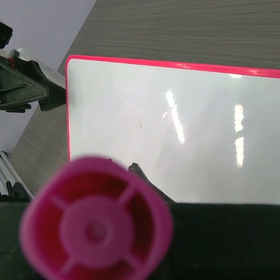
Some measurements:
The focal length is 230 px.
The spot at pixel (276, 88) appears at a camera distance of 16.4 cm.
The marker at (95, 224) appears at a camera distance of 4.5 cm.
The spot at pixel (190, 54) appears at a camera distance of 45.6 cm.
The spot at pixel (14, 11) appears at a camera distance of 66.7 cm.
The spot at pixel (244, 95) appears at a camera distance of 18.0 cm.
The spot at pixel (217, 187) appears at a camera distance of 21.4 cm.
